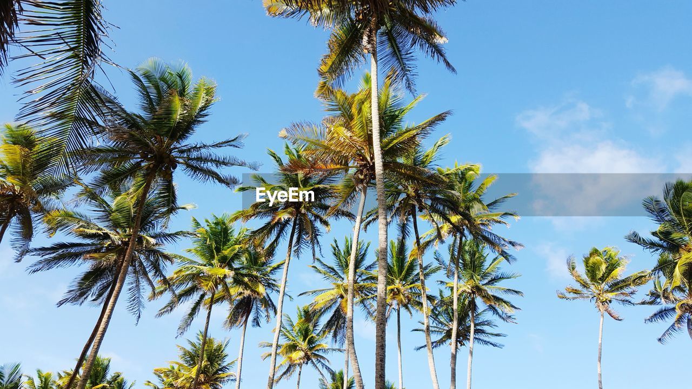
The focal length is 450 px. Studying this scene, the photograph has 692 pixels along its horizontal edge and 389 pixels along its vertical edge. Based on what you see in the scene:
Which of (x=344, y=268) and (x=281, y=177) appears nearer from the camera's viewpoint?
(x=281, y=177)

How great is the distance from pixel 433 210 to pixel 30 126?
18813 millimetres

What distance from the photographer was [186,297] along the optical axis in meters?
27.3

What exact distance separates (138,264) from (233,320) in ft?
34.7

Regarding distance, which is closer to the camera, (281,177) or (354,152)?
(354,152)

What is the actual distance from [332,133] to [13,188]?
44.4 feet

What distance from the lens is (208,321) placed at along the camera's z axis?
25609 millimetres

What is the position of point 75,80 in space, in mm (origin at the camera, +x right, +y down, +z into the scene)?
(-2266, -955, 3783)

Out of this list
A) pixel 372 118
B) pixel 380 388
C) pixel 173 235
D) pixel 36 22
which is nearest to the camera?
pixel 36 22

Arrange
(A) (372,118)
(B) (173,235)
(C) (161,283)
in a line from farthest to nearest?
(C) (161,283) → (B) (173,235) → (A) (372,118)

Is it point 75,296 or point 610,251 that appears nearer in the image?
point 75,296

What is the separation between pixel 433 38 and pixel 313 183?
10.5 metres

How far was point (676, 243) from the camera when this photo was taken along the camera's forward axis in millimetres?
25188

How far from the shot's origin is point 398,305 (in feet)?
94.1

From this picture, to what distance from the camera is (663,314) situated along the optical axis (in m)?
30.7

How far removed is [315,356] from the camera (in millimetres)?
35188

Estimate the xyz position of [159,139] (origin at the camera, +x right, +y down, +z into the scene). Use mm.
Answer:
(-6512, -1919, 15766)

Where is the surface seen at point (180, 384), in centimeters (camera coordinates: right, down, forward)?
(-1276, 1463, 3472)

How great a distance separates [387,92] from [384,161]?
267 centimetres

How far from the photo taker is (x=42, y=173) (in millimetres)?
3922

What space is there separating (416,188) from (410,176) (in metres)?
4.25

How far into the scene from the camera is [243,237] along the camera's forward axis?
27234 mm

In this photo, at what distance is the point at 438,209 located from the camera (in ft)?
70.3
